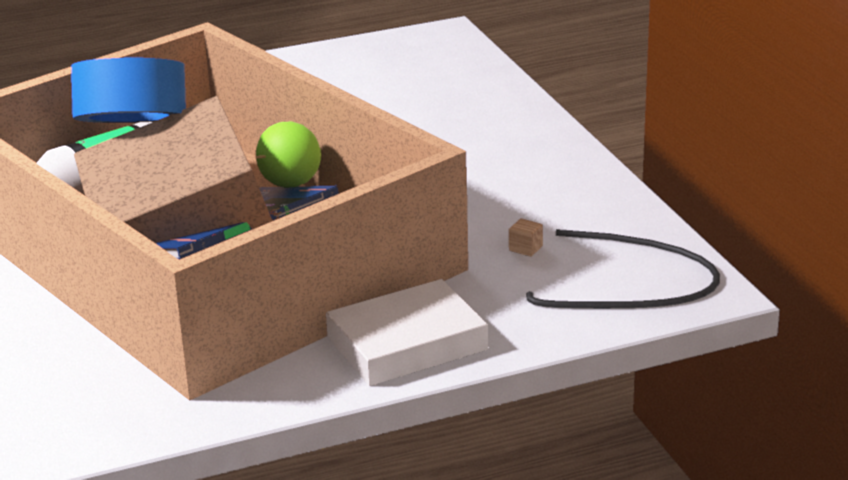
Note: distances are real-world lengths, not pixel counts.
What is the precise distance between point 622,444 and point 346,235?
1081mm

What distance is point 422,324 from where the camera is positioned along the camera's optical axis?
4.583 ft

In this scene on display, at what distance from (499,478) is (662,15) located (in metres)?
0.675

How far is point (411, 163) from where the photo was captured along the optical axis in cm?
150.8

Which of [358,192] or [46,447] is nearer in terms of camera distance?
[46,447]

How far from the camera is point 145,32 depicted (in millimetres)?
3737

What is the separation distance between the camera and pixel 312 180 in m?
1.650

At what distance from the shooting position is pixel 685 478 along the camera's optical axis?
7.596 ft

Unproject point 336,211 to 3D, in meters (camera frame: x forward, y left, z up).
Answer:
(1.386, 0.072, 0.023)

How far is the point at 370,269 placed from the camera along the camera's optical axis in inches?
56.61

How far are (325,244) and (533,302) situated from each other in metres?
0.196

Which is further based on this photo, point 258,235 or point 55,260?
point 55,260

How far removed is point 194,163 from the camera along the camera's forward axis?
1477mm

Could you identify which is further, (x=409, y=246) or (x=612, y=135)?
(x=612, y=135)

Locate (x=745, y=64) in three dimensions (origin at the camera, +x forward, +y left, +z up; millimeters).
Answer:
(1939, -369, 202)

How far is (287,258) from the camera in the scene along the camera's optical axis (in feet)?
4.493

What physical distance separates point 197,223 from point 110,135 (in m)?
0.220

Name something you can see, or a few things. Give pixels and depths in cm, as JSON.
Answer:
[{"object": "box", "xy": [406, 331], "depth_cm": 138.8}]
